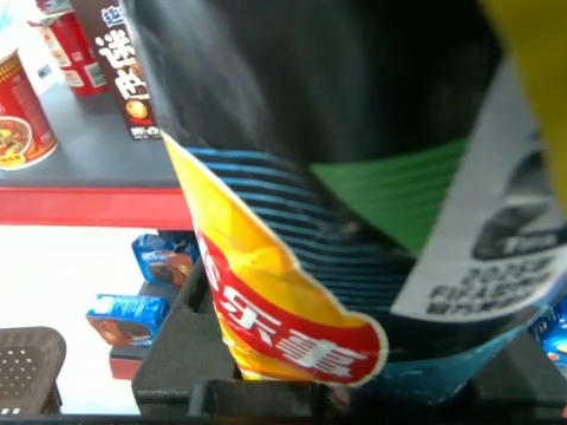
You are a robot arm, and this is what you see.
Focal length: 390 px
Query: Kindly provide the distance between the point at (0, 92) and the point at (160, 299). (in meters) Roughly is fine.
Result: Roughly 0.38 meters in a straight line.
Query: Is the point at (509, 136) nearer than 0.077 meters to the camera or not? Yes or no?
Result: Yes.
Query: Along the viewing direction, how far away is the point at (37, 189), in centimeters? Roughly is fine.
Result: The camera is 38 centimeters from the point at (37, 189).
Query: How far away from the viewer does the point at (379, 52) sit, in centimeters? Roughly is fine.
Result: The depth is 3 centimeters.
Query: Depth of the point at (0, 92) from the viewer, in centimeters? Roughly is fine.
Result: It's roughly 36 centimeters from the lens.
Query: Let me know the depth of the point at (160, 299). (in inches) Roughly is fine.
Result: 25 inches from the camera.
